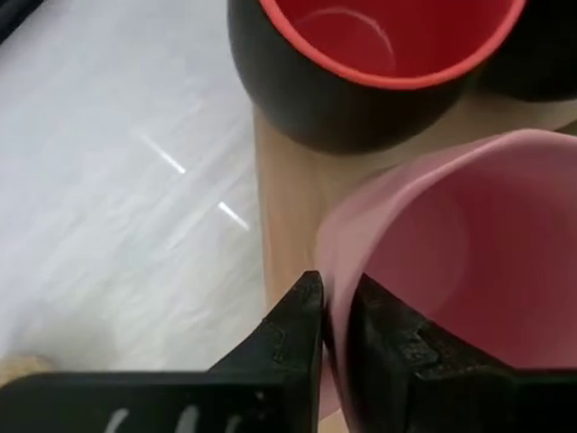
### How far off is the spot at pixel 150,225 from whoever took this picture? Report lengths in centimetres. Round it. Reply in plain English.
The distance from the camera to the spot at pixel 150,225 is 36 cm.

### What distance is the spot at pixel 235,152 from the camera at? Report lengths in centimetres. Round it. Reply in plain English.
The spot at pixel 235,152 appears at a camera distance of 36 cm.

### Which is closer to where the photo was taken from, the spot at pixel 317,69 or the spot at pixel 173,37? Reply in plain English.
Of the spot at pixel 317,69 and the spot at pixel 173,37, the lower depth value goes to the spot at pixel 317,69.

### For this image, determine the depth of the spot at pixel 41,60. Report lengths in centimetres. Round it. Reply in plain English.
The spot at pixel 41,60 has a depth from the camera of 35 cm.

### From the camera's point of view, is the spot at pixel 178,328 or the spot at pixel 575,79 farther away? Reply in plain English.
Looking at the spot at pixel 575,79 and the spot at pixel 178,328, the one further back is the spot at pixel 178,328.

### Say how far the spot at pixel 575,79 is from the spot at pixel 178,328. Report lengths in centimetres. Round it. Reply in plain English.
Between the spot at pixel 575,79 and the spot at pixel 178,328, the distance is 34 cm.

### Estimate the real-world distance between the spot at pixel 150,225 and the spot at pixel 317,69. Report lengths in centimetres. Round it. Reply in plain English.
Going straight from the spot at pixel 150,225 to the spot at pixel 317,69 covers 29 cm.

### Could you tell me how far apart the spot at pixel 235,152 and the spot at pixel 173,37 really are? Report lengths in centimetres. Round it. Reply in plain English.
distance from the spot at pixel 235,152 to the spot at pixel 173,37 is roughly 12 cm

